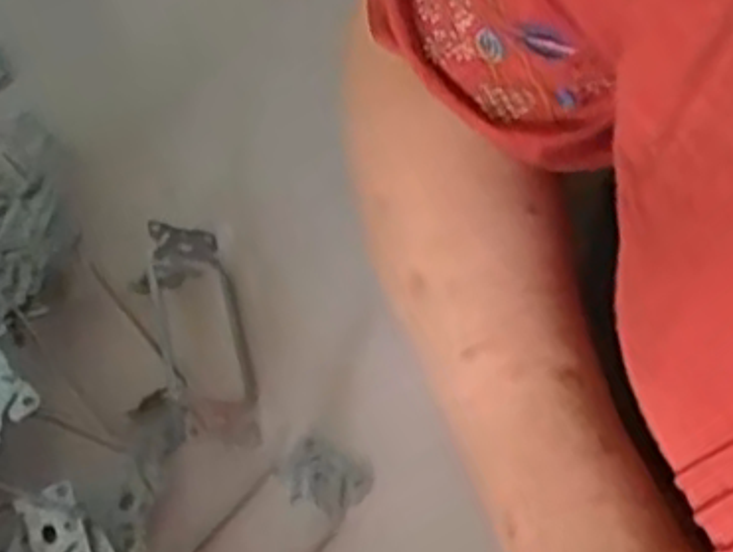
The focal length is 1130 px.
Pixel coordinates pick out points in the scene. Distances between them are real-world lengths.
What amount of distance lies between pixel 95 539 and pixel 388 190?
15.9cm

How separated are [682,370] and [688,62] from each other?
0.079 m

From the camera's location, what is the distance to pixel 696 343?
0.922ft

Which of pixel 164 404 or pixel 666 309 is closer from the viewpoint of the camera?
pixel 666 309

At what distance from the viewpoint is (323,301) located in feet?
1.577

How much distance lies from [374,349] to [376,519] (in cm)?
7.1

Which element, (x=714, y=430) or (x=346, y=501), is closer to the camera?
(x=714, y=430)

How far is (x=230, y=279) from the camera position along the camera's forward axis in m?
0.494

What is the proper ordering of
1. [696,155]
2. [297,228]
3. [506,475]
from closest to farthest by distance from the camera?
[696,155], [506,475], [297,228]

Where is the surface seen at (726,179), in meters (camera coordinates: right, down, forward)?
(0.088, -0.024, 0.273)

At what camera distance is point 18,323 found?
469 millimetres

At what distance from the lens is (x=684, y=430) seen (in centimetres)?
29.6

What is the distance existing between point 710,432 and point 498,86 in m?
0.149

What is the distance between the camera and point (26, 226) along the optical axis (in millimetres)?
487

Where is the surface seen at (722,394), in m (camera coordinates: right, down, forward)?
(0.089, 0.029, 0.281)

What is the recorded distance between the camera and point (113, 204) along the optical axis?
0.546 meters

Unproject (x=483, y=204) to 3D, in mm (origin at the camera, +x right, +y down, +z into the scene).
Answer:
(41, -25, 394)

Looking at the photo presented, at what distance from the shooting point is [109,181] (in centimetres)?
55.2

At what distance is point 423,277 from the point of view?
39.6 centimetres

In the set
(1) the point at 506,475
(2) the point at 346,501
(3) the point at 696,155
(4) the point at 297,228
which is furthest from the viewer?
(4) the point at 297,228

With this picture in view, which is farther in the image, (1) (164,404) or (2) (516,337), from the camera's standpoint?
(1) (164,404)

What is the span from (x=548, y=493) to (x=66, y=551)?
0.168 m

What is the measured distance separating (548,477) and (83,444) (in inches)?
7.11
